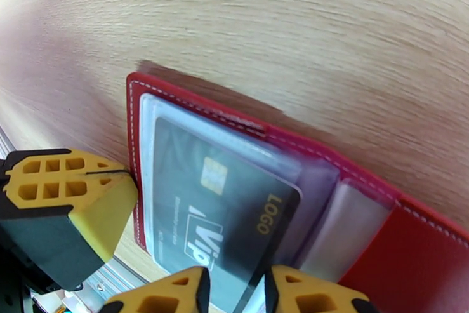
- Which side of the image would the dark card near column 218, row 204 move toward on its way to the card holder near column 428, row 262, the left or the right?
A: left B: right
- B
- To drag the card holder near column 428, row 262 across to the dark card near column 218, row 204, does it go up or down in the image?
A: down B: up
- B
